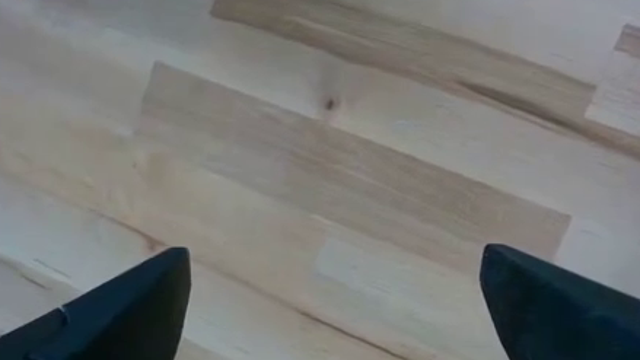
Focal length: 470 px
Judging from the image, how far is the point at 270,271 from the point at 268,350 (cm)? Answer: Estimated: 4.3 cm.
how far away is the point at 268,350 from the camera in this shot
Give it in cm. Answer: Roughly 24.7 cm.
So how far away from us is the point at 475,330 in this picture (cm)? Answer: Depth: 23.3 cm.
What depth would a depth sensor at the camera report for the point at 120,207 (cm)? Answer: Estimated at 25.3 cm.
